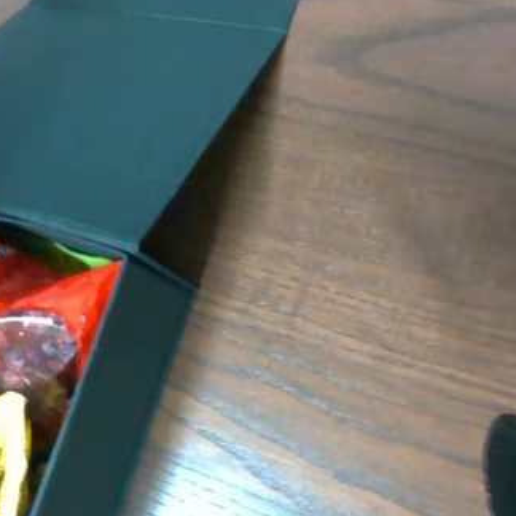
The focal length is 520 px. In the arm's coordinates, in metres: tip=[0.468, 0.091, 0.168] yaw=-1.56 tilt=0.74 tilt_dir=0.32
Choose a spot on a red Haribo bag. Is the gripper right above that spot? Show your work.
Red Haribo bag: at (7, 317)
Going straight down, the gripper lands at: (325, 427)
Offset right in the image ≈ -0.136 m
Offset up in the image ≈ 0.048 m
Image right, in the arm's axes = (cos(yaw), sin(yaw)) = (cos(-1.56), sin(-1.56)) = (0.011, -1.000)
Image up, in the arm's axes = (-sin(yaw), cos(yaw)) = (1.000, 0.011)
Move = offset right × image right + offset up × image up = -0.136 × (0.011, -1.000) + 0.048 × (1.000, 0.011) = (0.047, 0.137) m
New position = tip + move = (0.468, 0.091) + (0.047, 0.137) = (0.515, 0.228) m
Length of the move = √(0.047² + 0.137²) = 0.145 m
Lined up (within 0.02 m)? 0.145 ≥ 0.02, so no
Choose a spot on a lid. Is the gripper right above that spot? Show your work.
Lid: at (56, 129)
Going straight down, the gripper lands at: (325, 427)
Offset right in the image ≈ -0.130 m
Offset up in the image ≈ 0.152 m
Image right, in the arm's axes = (cos(yaw), sin(yaw)) = (cos(-1.56), sin(-1.56)) = (0.011, -1.000)
Image up, in the arm's axes = (-sin(yaw), cos(yaw)) = (1.000, 0.011)
Move = offset right × image right + offset up × image up = -0.130 × (0.011, -1.000) + 0.152 × (1.000, 0.011) = (0.151, 0.132) m
New position = tip + move = (0.468, 0.091) + (0.151, 0.132) = (0.619, 0.223) m
Length of the move = √(0.151² + 0.132²) = 0.201 m
Lined up (within 0.02 m)? 0.201 ≥ 0.02, so no
